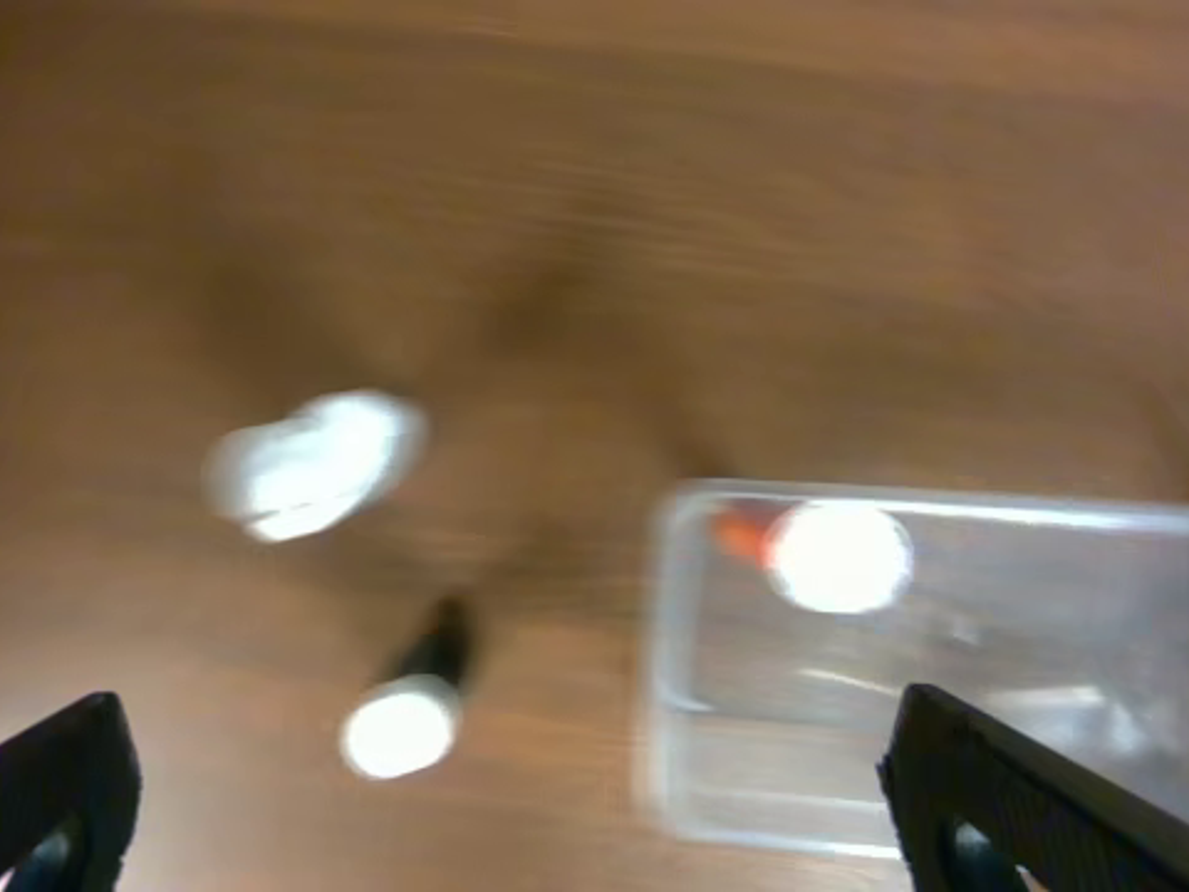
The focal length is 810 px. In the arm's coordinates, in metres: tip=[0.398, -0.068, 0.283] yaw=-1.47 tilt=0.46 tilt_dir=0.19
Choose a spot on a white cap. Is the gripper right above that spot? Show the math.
White cap: pixel (400, 729)
Spot straight below the gripper: (543, 519)
Offset right in the picture ≈ -0.048 m
Offset up in the picture ≈ -0.066 m
Picture right, in the arm's axes = (cos(yaw), sin(yaw)) = (cos(-1.47), sin(-1.47)) = (0.101, -0.995)
Picture up, in the arm's axes = (-sin(yaw), cos(yaw)) = (0.995, 0.101)
Move = offset right * picture right + offset up * picture up = -0.048 * (0.101, -0.995) + (-0.066) * (0.995, 0.101) = (-0.071, 0.041) m
Target = tip + move = (0.398, -0.068) + (-0.071, 0.041) = (0.327, -0.027) m
Distance to move = sqrt((-0.071)^2 + 0.041^2) = 0.082 m
Lined up (within 0.02 m)? 0.082 >= 0.02, so no
